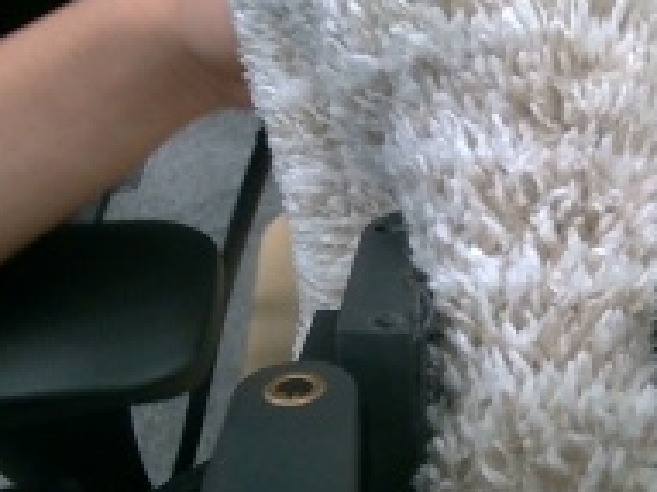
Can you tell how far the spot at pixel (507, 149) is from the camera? 7.7 centimeters
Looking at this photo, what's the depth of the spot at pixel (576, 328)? 7.6 centimeters
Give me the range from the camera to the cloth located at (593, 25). 7.4 centimeters
